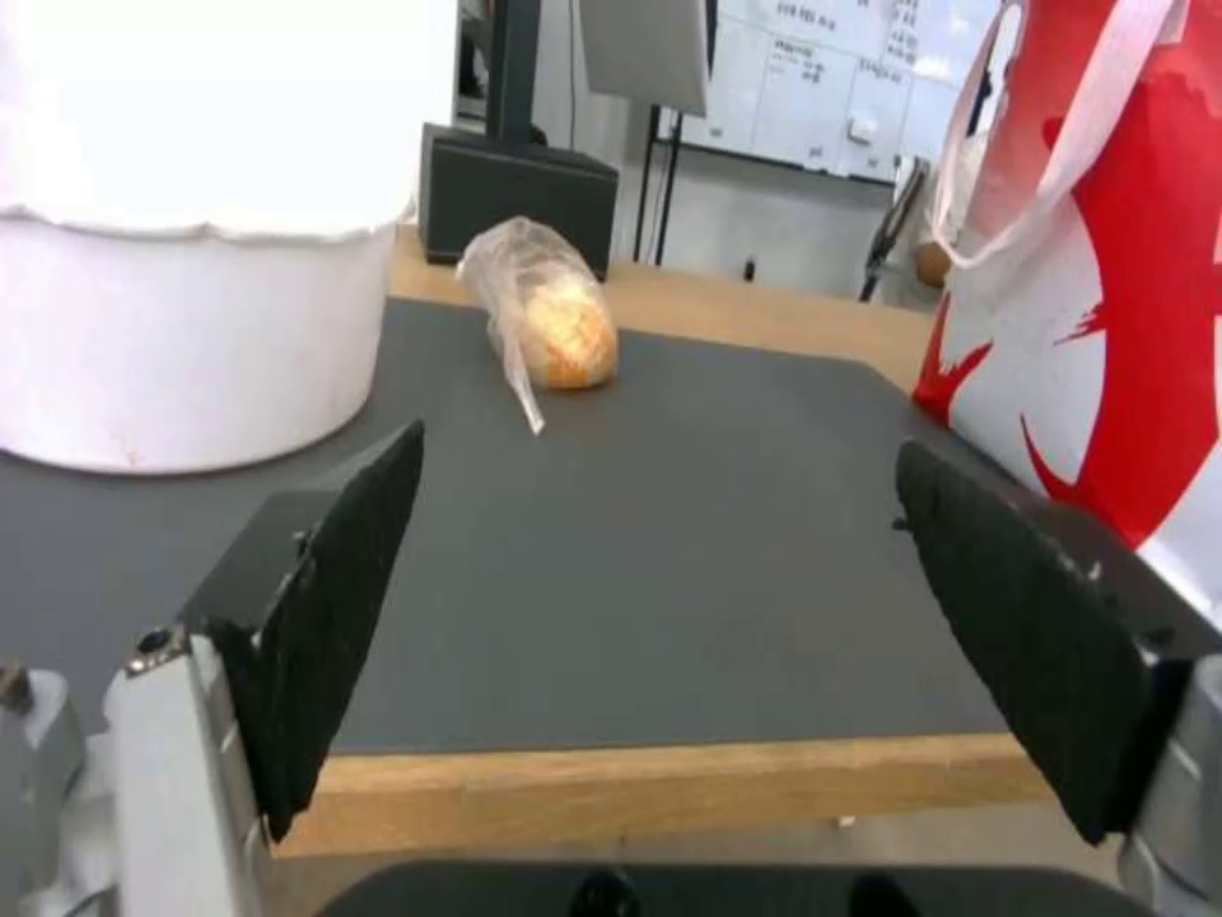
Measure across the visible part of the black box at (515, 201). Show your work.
Real span ≈ 21.0 cm
Edge pixels: (419, 192), (613, 211)
Span in pixels = √((613 − 419)² + (211 − 192)²) = 195 px
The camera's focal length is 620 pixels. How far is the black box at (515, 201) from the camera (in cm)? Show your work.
Distance from the camera = focal length × real span / span in pixels = 620 × 21.0 / 195 = 66.8 cm
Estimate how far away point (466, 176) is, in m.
0.631
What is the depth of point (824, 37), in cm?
273.8
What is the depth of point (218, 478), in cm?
27.8
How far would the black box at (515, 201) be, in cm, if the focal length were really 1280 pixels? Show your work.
Distance from the camera = focal length × real span / span in pixels = 1280 × 21.0 / 195 = 137.8 cm
